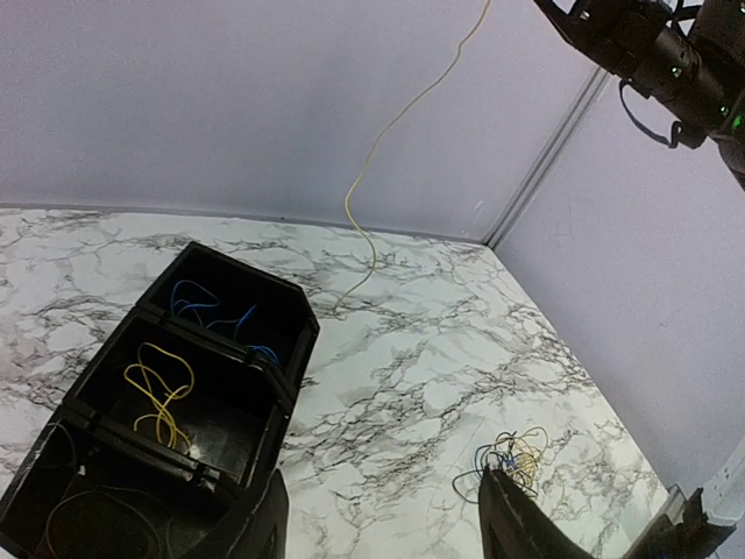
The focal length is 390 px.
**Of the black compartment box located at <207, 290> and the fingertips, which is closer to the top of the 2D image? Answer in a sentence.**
The black compartment box located at <207, 290> is closer to the top edge than the fingertips.

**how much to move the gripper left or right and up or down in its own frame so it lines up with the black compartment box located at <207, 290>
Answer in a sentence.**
The sideways and vertical offset from the gripper's axis to the black compartment box located at <207, 290> is 0.207 m left and 0.099 m down.

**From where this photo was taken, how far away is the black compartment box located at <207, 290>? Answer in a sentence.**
The black compartment box located at <207, 290> is at a depth of 0.439 m.

